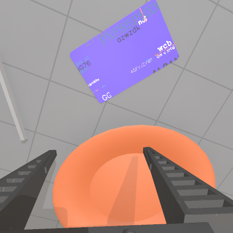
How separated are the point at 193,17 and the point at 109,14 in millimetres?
72

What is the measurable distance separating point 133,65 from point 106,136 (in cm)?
7.1

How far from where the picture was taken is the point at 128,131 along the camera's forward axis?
0.16 m

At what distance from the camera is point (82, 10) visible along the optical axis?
0.14m

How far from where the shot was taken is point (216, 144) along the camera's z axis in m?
0.19

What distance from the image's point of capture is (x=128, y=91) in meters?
0.16

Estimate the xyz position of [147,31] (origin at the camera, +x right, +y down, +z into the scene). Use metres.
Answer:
(0.027, -0.074, 0.147)

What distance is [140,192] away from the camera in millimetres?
202

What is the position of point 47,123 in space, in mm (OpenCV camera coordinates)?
(-71, 8, 170)

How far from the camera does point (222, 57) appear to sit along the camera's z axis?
6.29 inches

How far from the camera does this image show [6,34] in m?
0.14

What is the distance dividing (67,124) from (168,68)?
0.372 ft

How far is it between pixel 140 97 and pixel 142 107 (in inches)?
0.43

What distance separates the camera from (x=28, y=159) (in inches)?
7.16

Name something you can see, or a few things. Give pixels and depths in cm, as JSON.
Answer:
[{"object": "card", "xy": [126, 52], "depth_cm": 15.1}, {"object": "plate", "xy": [121, 177], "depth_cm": 19.3}]
